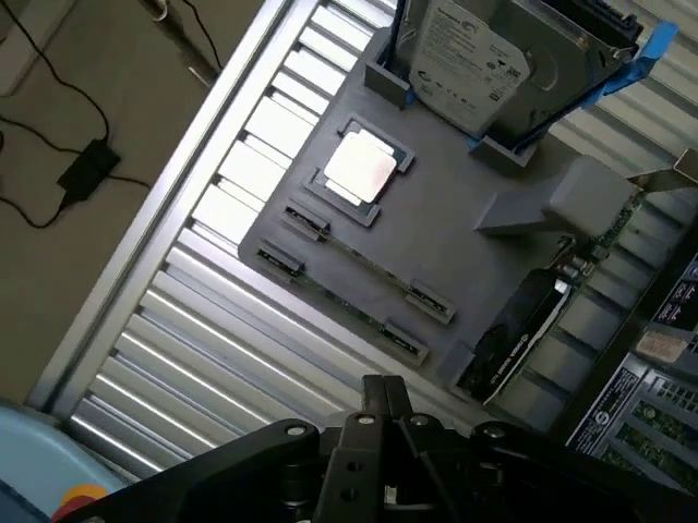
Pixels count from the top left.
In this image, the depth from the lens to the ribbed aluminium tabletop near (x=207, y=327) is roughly 33.7 centimetres.
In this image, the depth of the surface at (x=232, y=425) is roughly 34.0 centimetres.
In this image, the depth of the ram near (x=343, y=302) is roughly 32.5 centimetres.
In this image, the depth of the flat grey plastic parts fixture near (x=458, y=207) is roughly 32.1 centimetres.
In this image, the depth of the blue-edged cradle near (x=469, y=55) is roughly 22.6 centimetres.
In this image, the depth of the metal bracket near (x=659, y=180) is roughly 21.9 centimetres.
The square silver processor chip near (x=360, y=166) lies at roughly 30.8 centimetres from the camera.
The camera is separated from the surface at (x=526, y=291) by 28.1 centimetres.
